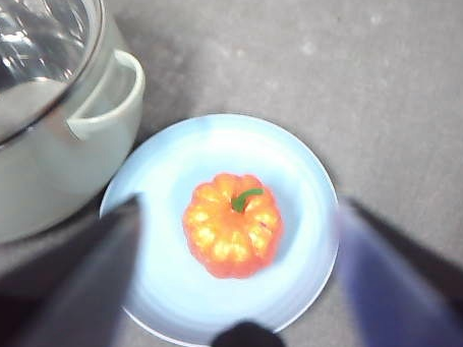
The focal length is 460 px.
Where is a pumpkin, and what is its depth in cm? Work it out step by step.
Pixel: (233, 225)
Endpoints: (216, 175), (250, 275)
Size in the image = sqrt((250 - 216)^2 + (275 - 175)^2) = 106 px
Physical size: about 7.9 cm
Distance = focal length * physical size / size in the image = 460 * 7.9 / 106 = 34.3 cm
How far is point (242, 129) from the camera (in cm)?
43.2
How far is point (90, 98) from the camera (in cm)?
33.5
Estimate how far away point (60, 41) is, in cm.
45.2
